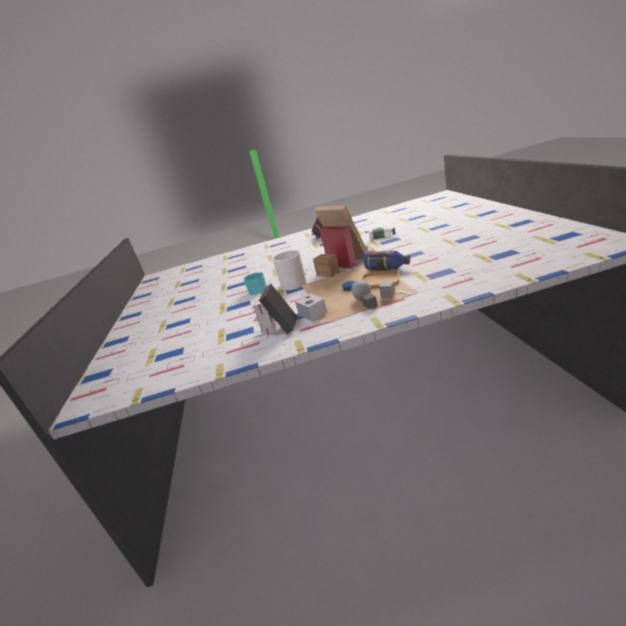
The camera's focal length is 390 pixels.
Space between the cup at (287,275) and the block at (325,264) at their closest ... 4.0 cm
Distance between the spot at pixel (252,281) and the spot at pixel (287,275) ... 13.0 cm
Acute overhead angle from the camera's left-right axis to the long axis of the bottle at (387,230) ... 12°
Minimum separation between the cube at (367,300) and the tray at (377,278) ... 8.9 cm
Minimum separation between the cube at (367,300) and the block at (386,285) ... 3.3 cm
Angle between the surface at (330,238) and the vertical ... 0°
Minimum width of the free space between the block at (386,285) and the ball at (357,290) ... 2.4 cm
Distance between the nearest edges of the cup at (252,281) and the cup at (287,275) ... 4.8 cm
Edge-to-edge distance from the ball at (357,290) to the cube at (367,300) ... 1.1 cm
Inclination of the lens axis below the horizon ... 26°
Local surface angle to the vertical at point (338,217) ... 21°
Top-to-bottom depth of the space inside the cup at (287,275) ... 10.5 cm
